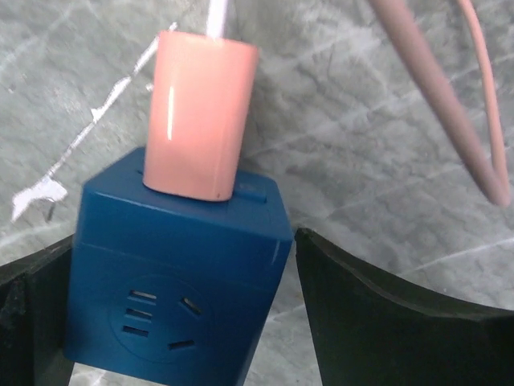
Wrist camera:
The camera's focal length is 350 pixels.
Say the depth of the blue cube socket.
Options: 0.188 m | 0.093 m
Answer: 0.093 m
What's the actual width across the pink plug?
Answer: 0.025 m
Tell me the distance from the camera to the pink plug.
Options: 0.016 m | 0.051 m | 0.029 m | 0.090 m
Answer: 0.090 m
how long the pink plug is?
Options: 0.016 m | 0.026 m | 0.041 m
Answer: 0.041 m
